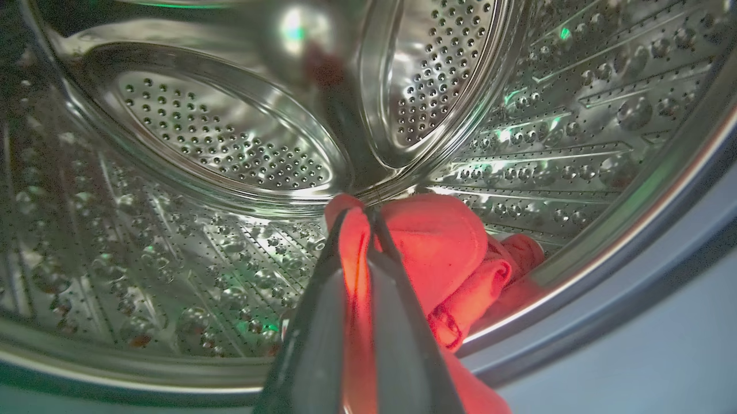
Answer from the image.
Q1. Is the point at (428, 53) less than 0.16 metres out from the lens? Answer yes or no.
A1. No.

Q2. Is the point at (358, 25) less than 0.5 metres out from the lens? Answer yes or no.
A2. Yes.

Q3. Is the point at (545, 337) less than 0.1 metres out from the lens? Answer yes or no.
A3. No.

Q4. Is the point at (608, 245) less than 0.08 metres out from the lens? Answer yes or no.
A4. No.

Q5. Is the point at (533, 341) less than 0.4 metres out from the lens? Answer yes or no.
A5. Yes.

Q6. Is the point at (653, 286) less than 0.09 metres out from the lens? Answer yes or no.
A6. No.

